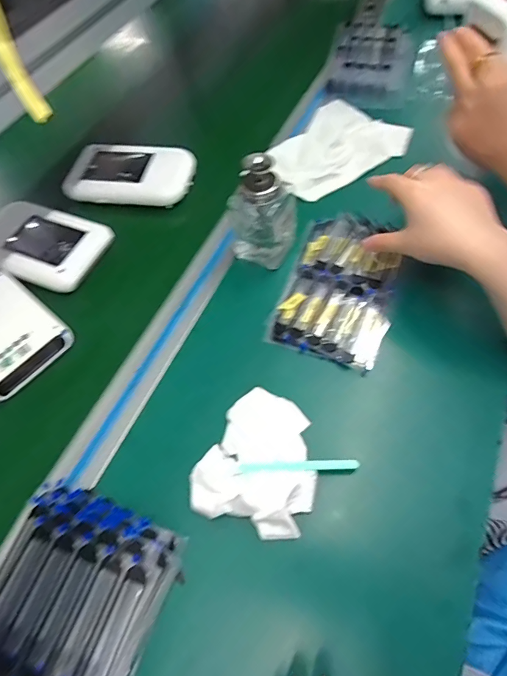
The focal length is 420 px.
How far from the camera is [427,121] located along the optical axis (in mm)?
615

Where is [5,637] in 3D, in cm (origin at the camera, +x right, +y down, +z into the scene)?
(-15.6, 18.9, 26.3)

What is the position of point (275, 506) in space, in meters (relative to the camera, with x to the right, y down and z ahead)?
(0.016, 0.127, 0.315)

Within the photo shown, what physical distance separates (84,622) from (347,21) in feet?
2.788

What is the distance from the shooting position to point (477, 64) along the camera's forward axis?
36.4 centimetres

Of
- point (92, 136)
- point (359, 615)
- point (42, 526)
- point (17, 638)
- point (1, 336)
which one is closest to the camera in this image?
point (17, 638)

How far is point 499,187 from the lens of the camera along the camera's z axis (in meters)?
0.391

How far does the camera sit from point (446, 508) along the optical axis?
0.509 m

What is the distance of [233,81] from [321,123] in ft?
0.795

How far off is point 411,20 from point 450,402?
0.649 meters

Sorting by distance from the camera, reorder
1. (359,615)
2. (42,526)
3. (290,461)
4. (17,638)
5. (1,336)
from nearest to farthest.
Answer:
(17,638)
(42,526)
(290,461)
(1,336)
(359,615)

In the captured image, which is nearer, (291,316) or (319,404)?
(291,316)

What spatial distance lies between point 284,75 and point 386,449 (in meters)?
0.585

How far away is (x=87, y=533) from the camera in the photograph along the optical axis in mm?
294

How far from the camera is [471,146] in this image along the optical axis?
0.390 metres

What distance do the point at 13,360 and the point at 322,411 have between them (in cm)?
37.6

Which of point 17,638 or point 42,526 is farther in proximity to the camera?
point 42,526

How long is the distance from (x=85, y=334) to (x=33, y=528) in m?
0.310

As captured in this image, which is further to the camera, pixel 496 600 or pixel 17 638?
pixel 496 600

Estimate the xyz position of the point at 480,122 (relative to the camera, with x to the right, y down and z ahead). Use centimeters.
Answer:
(20.0, -19.1, 36.8)

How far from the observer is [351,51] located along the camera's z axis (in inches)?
25.08

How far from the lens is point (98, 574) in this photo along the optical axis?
27.8cm

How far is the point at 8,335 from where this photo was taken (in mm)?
411
